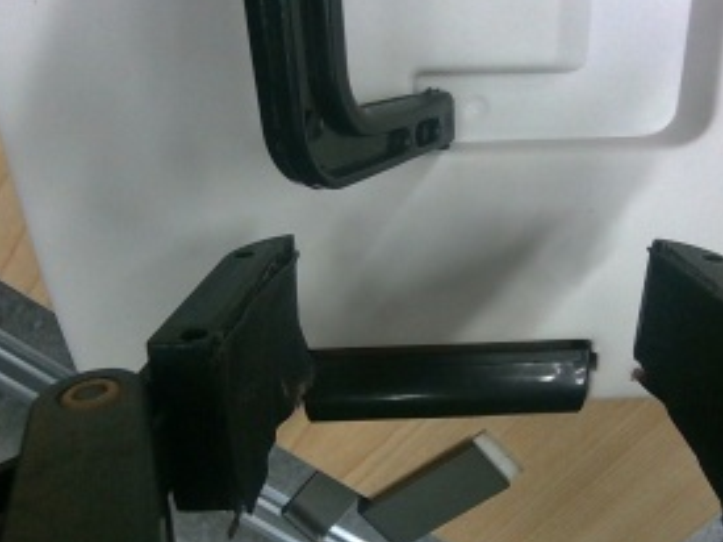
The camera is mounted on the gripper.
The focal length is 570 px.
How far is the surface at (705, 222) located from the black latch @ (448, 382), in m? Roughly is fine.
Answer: 0.07 meters.
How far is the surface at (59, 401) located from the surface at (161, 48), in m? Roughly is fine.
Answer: 0.07 meters.
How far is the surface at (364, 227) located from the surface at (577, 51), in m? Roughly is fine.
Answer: 0.05 meters.
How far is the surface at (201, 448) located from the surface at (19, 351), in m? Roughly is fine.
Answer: 0.96 meters.
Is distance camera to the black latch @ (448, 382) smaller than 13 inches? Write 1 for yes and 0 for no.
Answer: 1
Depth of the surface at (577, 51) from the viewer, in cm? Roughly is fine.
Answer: 11 centimeters.
